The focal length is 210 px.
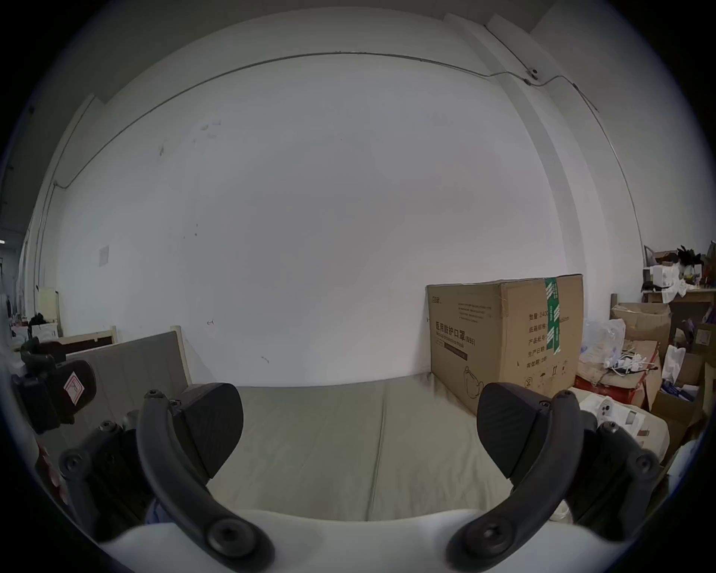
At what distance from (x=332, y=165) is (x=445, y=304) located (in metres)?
0.99

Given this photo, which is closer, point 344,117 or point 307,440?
point 307,440

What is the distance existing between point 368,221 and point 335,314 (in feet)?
1.73

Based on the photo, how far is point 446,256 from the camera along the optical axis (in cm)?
113.9

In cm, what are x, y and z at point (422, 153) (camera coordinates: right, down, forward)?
(41.1, -84.4, 113.5)

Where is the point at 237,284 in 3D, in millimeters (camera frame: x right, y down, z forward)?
(-668, -13, 1057)

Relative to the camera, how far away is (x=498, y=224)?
3.825ft

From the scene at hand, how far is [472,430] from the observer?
1.762 feet

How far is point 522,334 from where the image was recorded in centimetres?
52.7

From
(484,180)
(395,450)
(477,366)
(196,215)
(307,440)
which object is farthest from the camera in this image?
(484,180)

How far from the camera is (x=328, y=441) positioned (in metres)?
0.58

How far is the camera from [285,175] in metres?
1.09

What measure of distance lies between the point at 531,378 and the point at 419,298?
70.8cm

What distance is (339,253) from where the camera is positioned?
43.48 inches

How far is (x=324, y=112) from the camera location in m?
1.11

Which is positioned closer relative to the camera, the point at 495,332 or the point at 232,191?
the point at 495,332

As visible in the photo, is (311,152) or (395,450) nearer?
(395,450)

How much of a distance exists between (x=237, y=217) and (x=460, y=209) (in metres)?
1.33

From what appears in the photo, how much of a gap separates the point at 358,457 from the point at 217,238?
127.0 cm

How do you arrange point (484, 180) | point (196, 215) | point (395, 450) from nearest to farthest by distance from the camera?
point (395, 450)
point (196, 215)
point (484, 180)

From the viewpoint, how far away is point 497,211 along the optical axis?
116.6cm

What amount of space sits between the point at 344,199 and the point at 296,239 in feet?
1.12

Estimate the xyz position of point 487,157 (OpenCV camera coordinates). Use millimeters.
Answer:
(937, -931, 1159)
